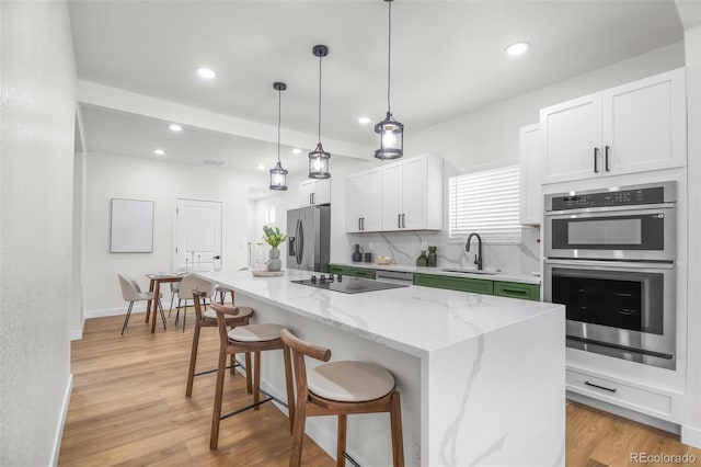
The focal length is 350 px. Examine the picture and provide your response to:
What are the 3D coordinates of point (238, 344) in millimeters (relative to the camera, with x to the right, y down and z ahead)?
(-681, 674, 2096)

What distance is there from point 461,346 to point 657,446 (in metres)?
1.93

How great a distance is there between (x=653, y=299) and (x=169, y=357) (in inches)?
167

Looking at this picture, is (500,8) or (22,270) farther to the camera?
(500,8)

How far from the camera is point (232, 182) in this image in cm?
708

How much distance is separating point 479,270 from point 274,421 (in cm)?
258

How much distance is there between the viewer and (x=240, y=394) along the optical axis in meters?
2.79

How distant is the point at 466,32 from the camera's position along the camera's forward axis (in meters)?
2.49

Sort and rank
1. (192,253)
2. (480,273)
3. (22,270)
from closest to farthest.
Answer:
(22,270)
(480,273)
(192,253)

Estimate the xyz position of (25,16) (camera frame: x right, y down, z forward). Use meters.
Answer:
(-1.06, -0.70, 1.12)

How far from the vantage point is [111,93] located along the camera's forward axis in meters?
3.33

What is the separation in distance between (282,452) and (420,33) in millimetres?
2907

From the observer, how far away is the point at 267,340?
2102 mm

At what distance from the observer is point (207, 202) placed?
6.75 metres

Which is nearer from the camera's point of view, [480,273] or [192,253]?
[480,273]

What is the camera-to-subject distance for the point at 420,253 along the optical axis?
15.2 ft

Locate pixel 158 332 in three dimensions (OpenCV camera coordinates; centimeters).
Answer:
(-262, 135, 471)

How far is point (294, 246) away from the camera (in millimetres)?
5887

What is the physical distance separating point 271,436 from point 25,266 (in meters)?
1.64

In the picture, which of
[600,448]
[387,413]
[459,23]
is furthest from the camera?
[459,23]

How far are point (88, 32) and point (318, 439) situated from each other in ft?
10.6

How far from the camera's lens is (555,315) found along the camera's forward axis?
5.31 ft

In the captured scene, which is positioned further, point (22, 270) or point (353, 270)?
point (353, 270)
